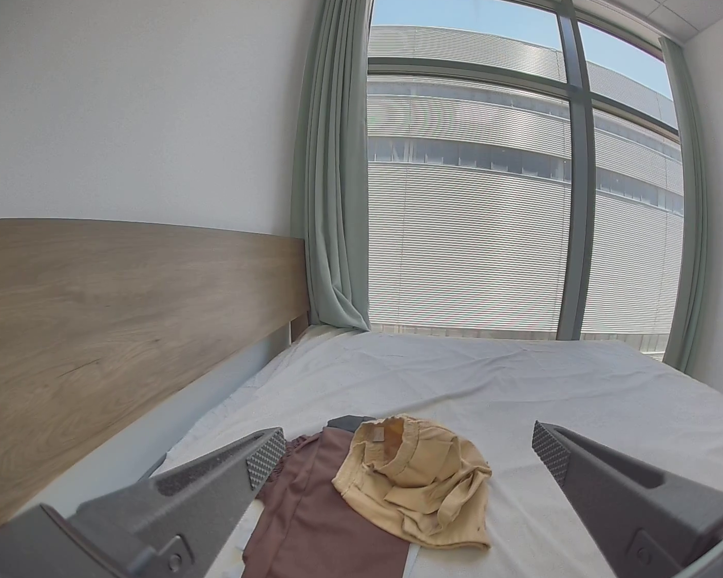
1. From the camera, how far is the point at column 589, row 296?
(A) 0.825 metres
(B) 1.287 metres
B
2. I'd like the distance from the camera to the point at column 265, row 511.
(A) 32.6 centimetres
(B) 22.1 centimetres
A
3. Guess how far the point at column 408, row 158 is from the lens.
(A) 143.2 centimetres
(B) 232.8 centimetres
A
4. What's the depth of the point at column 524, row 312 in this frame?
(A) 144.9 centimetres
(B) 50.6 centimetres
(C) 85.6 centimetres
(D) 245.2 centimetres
A
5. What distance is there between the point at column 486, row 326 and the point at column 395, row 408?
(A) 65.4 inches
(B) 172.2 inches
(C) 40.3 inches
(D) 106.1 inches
C
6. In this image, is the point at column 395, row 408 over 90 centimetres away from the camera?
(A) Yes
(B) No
B
